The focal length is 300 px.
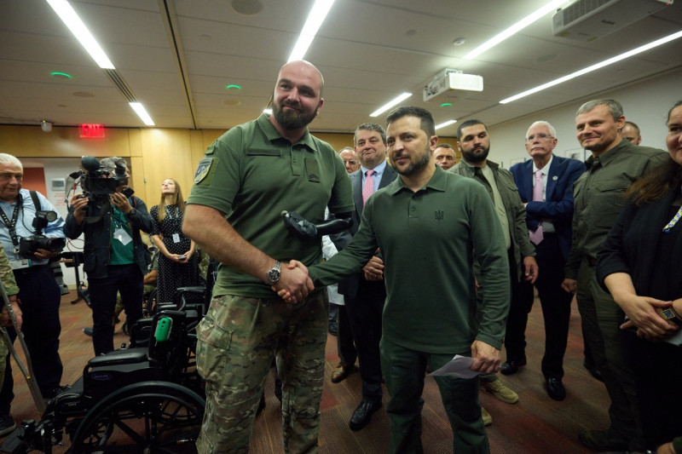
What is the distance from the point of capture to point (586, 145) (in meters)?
1.79

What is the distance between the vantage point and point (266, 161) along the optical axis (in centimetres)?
111

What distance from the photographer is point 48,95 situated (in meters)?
4.59

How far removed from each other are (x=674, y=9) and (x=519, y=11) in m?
1.75

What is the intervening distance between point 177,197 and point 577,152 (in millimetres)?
7492

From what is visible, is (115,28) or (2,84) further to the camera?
(2,84)

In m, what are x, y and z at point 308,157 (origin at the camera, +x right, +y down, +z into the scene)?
(-0.13, -0.28, 1.22)

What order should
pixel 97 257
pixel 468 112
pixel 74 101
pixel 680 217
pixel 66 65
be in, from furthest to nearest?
1. pixel 468 112
2. pixel 74 101
3. pixel 66 65
4. pixel 97 257
5. pixel 680 217

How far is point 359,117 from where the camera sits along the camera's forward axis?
6.73 m

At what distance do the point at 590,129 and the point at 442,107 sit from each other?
483 cm

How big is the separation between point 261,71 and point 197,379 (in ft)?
12.7

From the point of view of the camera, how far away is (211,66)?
393 cm

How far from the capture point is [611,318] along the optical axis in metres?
1.47

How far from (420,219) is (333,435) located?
57.9 inches

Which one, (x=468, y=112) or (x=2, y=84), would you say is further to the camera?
(x=468, y=112)

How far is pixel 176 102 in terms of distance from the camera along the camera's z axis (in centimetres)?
521

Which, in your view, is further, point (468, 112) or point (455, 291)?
point (468, 112)

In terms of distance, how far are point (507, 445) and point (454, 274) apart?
124cm

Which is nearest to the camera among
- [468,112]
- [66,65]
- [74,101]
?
[66,65]

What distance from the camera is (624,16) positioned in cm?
291

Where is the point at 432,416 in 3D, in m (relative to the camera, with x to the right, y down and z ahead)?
(0.59, 1.22, 1.93)

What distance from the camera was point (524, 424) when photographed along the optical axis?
71.8 inches

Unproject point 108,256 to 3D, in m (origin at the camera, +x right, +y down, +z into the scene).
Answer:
(-1.78, 0.23, 2.30)
